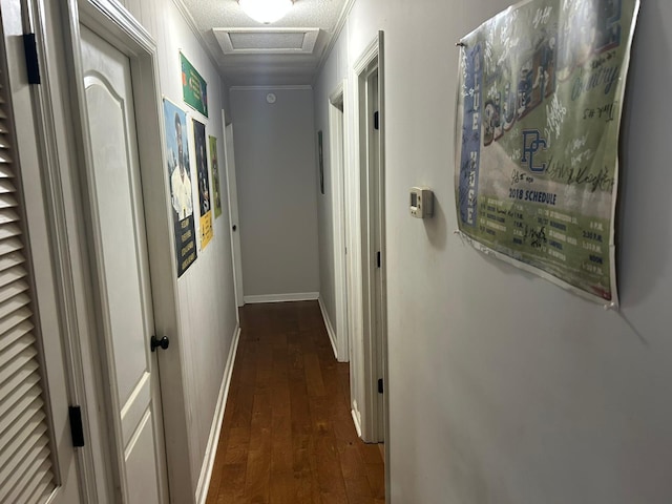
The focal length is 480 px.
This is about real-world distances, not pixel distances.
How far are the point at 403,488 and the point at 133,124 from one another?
5.55 feet

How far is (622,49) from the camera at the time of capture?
60cm

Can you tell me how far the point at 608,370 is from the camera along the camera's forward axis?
676mm

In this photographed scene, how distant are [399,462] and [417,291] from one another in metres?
0.80

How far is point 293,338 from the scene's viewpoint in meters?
4.36

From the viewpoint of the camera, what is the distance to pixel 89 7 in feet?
4.02

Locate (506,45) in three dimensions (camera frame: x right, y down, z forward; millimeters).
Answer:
(314, -379, 891)

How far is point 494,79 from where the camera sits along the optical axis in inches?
37.3

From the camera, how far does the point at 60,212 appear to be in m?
1.02

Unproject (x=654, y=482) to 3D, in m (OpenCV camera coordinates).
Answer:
(0.40, 0.29, 0.61)

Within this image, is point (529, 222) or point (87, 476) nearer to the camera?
point (529, 222)

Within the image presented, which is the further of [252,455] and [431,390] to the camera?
[252,455]

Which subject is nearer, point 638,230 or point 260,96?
point 638,230

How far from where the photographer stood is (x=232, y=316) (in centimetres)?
417

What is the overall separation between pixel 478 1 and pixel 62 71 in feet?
2.99

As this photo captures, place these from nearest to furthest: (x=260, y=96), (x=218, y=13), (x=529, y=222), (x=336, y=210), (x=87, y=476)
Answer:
(x=529, y=222) < (x=87, y=476) < (x=218, y=13) < (x=336, y=210) < (x=260, y=96)

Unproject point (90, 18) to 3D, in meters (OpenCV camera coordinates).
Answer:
(-0.67, -0.63, 1.31)

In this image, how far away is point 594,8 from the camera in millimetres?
642

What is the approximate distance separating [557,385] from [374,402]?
203cm

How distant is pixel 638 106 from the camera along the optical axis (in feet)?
1.95

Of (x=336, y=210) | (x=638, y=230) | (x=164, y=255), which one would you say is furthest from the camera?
(x=336, y=210)

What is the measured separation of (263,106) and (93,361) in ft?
14.1

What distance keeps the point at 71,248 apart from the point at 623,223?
3.44 ft
